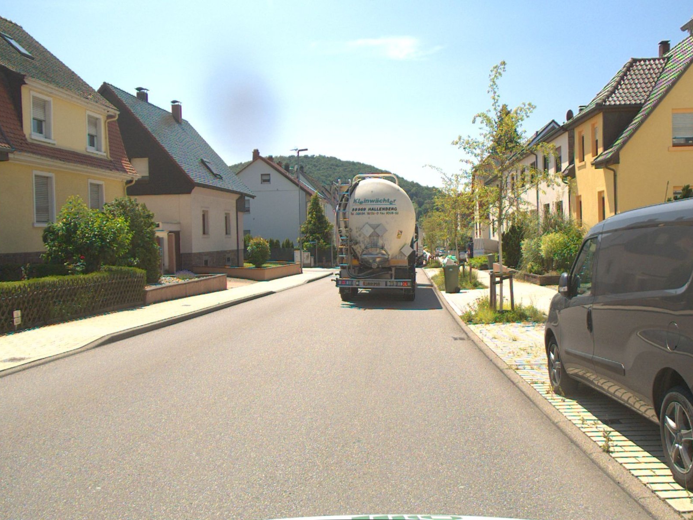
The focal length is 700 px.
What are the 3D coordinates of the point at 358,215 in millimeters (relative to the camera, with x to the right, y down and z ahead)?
(374, -1272, 20956)

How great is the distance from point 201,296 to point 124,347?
40.5 feet

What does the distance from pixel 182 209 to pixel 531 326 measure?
85.5 ft

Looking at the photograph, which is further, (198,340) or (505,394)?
(198,340)

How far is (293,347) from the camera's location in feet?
39.3

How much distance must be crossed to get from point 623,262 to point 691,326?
134 cm

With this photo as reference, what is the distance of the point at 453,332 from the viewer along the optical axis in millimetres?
14246

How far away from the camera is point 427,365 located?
385 inches

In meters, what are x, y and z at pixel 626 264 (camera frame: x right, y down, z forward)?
(2.21, 0.04, 5.45)

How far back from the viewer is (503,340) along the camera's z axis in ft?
40.1

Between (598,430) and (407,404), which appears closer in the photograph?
(598,430)

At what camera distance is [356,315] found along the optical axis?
1839 cm

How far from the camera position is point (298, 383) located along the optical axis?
340 inches

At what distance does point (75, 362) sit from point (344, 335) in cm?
509

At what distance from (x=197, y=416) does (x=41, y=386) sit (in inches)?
113

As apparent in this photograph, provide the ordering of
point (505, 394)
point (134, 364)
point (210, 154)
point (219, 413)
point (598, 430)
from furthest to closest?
point (210, 154), point (134, 364), point (505, 394), point (219, 413), point (598, 430)

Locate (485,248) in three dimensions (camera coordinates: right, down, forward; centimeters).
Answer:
(1177, -93, 5890)

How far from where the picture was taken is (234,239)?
4445cm

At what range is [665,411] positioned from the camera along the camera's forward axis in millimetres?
4810

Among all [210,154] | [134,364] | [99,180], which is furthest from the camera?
[210,154]

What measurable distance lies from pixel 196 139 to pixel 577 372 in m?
42.4

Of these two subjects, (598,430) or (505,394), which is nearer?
(598,430)

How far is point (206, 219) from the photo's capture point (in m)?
39.6
